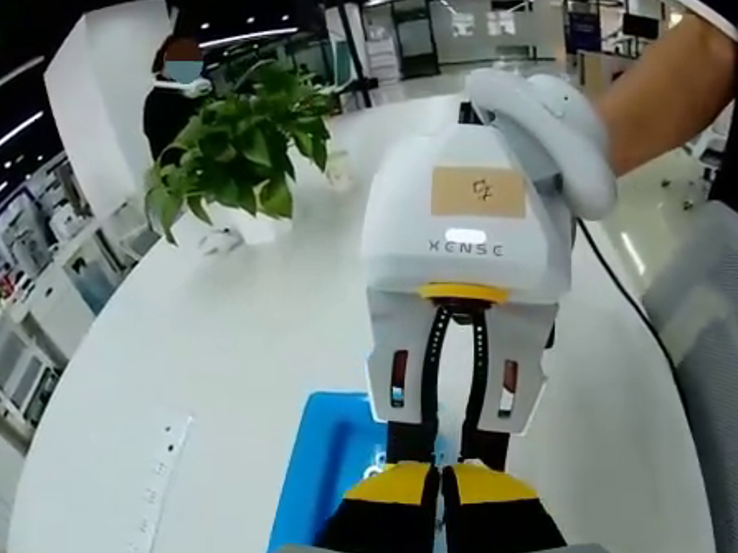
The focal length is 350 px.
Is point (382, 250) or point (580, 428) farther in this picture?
point (580, 428)

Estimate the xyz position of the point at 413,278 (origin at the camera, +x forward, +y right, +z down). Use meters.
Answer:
(0.097, 0.012, 0.000)

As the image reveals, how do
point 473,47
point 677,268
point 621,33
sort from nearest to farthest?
point 677,268
point 621,33
point 473,47

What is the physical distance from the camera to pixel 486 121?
111mm

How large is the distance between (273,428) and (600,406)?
0.34 metres

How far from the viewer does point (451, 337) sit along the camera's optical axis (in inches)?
15.02

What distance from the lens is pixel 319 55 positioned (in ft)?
15.44

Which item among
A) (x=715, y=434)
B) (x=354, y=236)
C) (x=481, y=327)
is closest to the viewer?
(x=481, y=327)

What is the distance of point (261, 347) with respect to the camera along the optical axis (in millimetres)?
462

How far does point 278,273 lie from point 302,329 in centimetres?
16.6

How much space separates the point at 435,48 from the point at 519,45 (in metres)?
1.40

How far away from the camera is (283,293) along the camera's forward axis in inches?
21.51

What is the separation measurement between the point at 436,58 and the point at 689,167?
453.5 cm

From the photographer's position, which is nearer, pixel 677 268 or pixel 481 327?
pixel 481 327

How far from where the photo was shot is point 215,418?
385mm

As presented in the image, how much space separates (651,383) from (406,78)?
6404 millimetres

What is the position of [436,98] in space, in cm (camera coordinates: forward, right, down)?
(147.2, 27.9, -84.4)

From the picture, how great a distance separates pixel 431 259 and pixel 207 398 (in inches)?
17.05

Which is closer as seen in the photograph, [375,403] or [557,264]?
[557,264]

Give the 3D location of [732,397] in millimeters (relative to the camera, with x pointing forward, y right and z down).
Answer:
(179, 339, 109)

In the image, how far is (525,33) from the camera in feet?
13.76

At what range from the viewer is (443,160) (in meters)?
0.10

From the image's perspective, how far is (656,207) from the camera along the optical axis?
1.61 m
